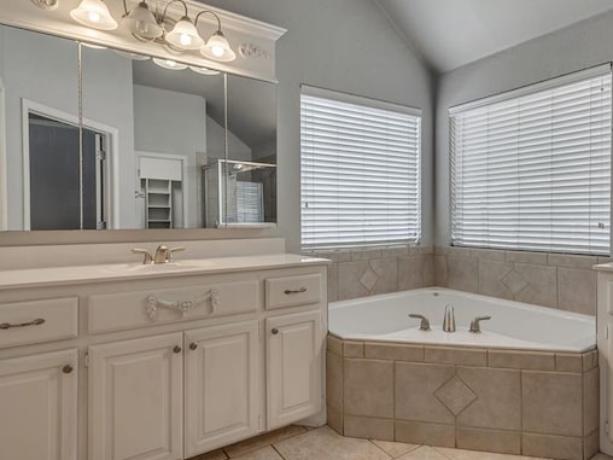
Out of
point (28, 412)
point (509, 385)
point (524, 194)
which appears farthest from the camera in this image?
point (524, 194)

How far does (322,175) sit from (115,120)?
4.39ft

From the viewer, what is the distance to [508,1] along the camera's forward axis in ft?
8.15

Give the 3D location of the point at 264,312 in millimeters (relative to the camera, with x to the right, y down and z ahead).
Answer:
(-199, 399, 2003)

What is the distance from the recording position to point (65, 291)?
1558mm

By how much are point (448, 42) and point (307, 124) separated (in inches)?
51.7

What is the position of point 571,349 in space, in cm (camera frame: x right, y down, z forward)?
(125, 56, 186)

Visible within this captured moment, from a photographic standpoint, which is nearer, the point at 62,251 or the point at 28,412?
the point at 28,412

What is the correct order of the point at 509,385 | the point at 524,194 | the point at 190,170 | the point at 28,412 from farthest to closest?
1. the point at 524,194
2. the point at 190,170
3. the point at 509,385
4. the point at 28,412

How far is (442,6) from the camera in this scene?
8.97ft

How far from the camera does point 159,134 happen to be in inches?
87.5

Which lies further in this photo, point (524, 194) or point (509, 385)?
point (524, 194)

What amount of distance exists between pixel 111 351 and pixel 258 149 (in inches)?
55.2

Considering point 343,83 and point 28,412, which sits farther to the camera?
point 343,83

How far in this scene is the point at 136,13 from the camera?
6.64ft

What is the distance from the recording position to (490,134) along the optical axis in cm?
297

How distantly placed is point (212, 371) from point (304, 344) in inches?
19.4

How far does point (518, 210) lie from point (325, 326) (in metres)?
1.68

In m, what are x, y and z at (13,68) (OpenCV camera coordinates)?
(-1.31, -0.73, 1.86)

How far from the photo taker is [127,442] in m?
1.69

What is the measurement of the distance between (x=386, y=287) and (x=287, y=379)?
4.26 ft

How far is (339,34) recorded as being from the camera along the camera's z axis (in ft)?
9.24

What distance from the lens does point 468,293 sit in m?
3.08
